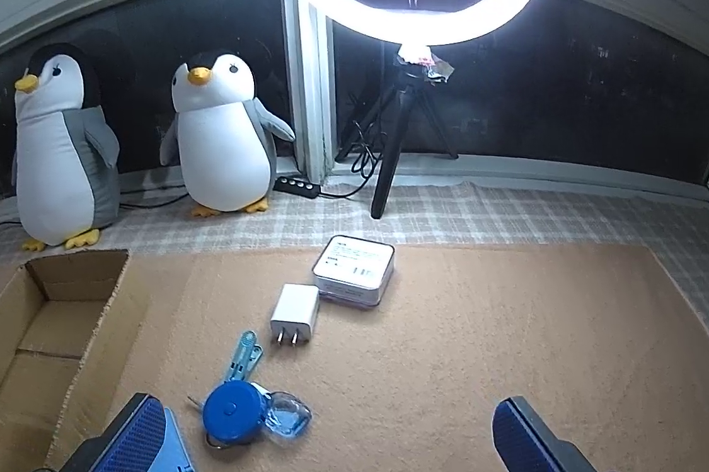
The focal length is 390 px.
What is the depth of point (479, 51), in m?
0.45
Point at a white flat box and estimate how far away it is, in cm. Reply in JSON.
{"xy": [355, 267], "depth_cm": 37.1}
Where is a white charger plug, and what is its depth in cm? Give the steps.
Pixel: (295, 316)
Opposite edges: (289, 343), (299, 284)
Span in the image = √((299 − 289)² + (343 − 284)²) = 60 px
Real span ≈ 5.6 cm
Depth = focal length × real span / span in the image = 390 × 5.6 / 60 = 36.4 cm
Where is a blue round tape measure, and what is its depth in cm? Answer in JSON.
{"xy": [235, 413], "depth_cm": 26.5}
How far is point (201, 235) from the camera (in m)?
0.47
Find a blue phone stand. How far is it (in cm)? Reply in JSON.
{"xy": [172, 462], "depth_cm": 25.1}
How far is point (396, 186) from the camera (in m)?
0.54
